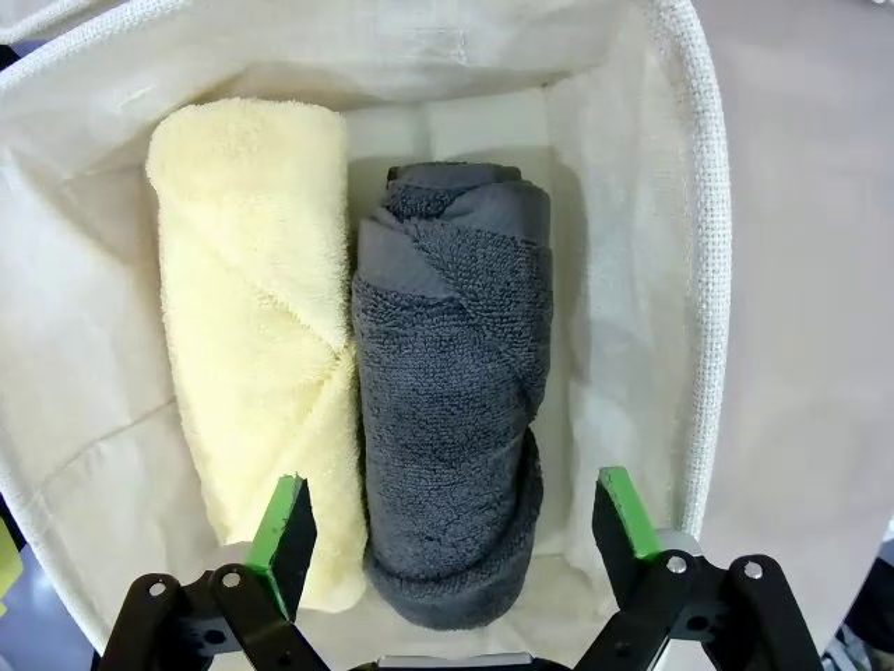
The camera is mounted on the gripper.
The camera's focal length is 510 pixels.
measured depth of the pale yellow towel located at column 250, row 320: 16.9 centimetres
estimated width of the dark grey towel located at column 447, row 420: 6.6 centimetres
